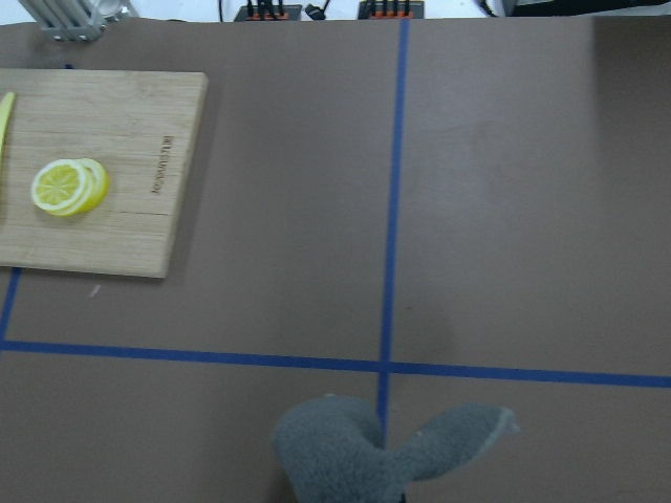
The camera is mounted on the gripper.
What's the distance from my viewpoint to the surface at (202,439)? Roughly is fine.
~45 cm
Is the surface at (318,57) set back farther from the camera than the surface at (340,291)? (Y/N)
Y
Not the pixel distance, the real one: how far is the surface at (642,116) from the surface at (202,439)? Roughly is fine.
~55 cm
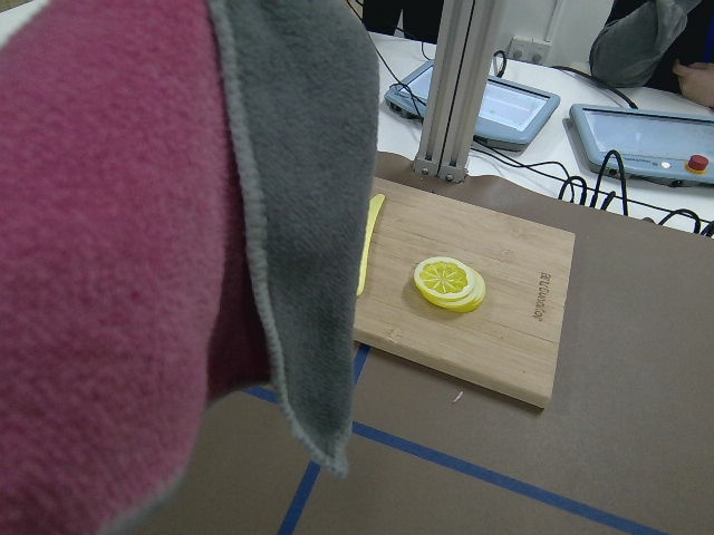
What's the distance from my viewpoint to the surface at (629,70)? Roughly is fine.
~112 cm
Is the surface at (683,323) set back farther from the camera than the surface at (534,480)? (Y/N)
Y
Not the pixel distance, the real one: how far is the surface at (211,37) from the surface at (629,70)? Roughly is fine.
~123 cm
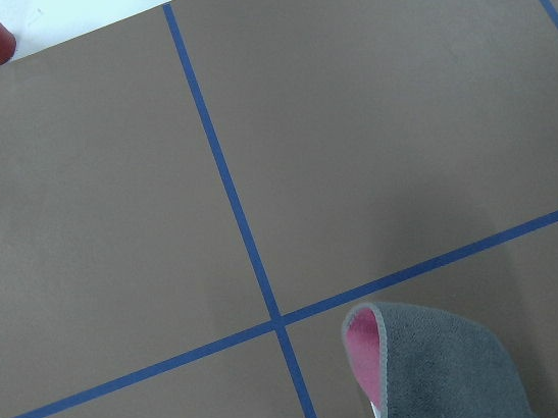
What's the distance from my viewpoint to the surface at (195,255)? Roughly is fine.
~49 cm
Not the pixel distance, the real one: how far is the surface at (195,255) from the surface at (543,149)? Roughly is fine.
~37 cm
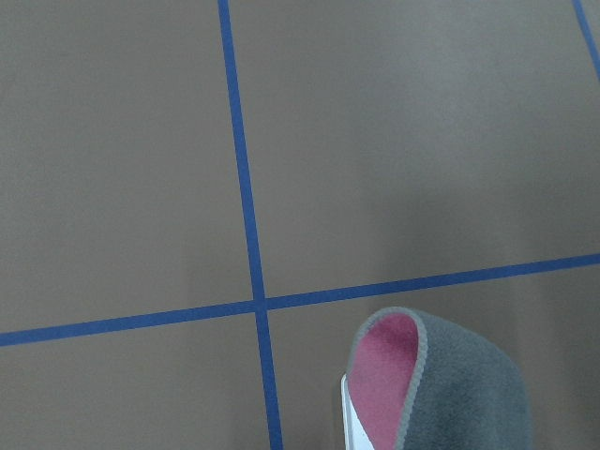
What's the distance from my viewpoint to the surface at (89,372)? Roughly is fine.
~34 cm
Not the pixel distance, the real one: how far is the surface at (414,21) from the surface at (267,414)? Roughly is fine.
~41 cm
